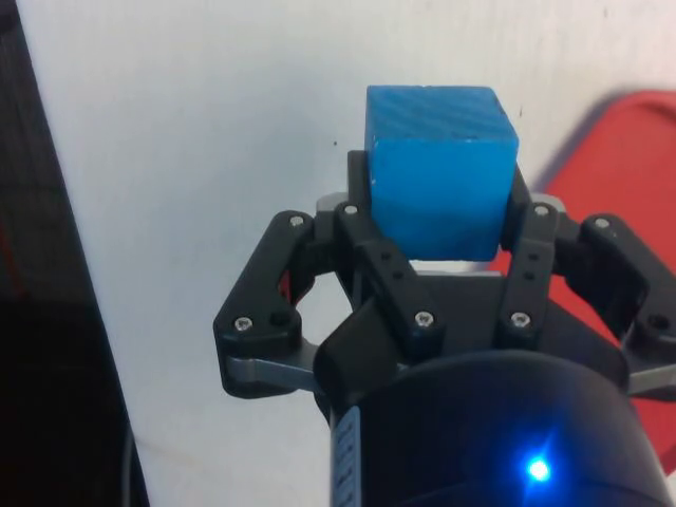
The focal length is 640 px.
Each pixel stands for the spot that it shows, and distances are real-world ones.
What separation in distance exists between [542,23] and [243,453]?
1.411 ft

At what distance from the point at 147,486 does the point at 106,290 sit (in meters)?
0.236

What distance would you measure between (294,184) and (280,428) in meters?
0.243

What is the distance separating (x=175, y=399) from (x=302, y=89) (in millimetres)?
298

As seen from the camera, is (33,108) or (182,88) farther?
(33,108)

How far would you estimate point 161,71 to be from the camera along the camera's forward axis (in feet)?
1.260

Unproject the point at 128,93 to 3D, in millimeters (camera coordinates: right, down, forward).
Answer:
(-129, -104, 393)

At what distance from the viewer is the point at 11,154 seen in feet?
4.180

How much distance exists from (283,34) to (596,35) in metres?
0.175

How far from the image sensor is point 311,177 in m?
0.420

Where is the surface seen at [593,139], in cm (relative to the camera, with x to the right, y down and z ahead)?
(15.0, -7.4, 38.4)

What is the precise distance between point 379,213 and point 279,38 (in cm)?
21.4

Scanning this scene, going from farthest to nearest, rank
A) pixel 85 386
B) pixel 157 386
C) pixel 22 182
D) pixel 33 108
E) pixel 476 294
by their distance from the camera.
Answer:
1. pixel 85 386
2. pixel 22 182
3. pixel 33 108
4. pixel 157 386
5. pixel 476 294

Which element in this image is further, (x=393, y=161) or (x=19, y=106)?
(x=19, y=106)

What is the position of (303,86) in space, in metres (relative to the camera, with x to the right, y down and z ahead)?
(-0.022, -0.107, 0.385)

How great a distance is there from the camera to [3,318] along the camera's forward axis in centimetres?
150.5

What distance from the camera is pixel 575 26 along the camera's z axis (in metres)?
0.359

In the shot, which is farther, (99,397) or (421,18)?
(99,397)

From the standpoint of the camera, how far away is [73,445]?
1273mm

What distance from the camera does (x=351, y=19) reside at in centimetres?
36.2

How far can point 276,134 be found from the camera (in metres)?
0.404

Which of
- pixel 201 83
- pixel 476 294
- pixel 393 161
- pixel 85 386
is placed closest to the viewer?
pixel 476 294

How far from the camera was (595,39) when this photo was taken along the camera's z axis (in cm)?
36.2
